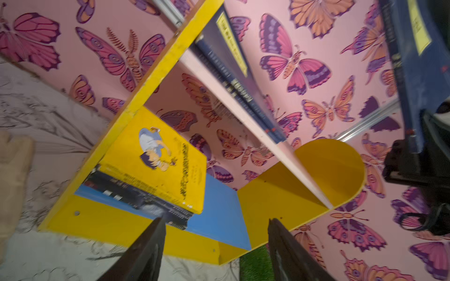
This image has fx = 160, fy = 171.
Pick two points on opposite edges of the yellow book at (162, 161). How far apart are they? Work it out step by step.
Actual size: about 14.5 cm
Edges: (148, 192), (176, 131)
Size in pixels = sqrt((176 - 148)^2 + (192 - 131)^2) = 67 px
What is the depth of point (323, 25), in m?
0.53
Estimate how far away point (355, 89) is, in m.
0.68
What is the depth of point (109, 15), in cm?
42.8
